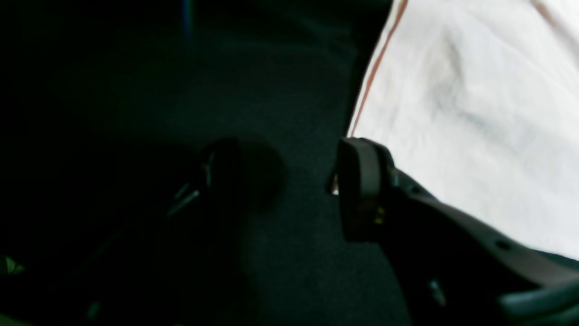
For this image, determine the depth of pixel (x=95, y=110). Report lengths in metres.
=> approx. 0.130 m
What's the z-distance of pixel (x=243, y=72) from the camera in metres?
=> approx. 0.141 m
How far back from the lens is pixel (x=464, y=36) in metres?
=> approx. 0.159 m
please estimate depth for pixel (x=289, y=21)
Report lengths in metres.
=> approx. 0.151 m
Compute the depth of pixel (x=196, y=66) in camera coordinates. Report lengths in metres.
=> approx. 0.139 m
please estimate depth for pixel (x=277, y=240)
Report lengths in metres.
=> approx. 0.127 m
